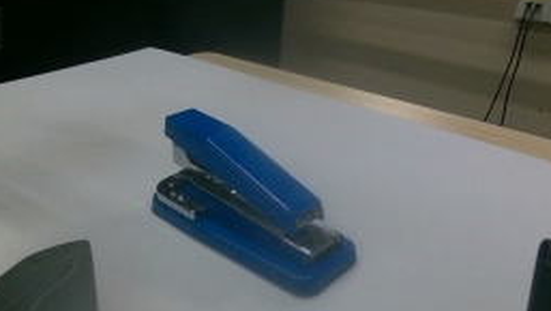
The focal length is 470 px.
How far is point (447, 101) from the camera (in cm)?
146.4
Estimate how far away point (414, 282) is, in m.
0.246
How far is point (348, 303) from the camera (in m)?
0.232
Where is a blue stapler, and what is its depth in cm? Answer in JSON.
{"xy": [234, 200], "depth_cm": 26.9}
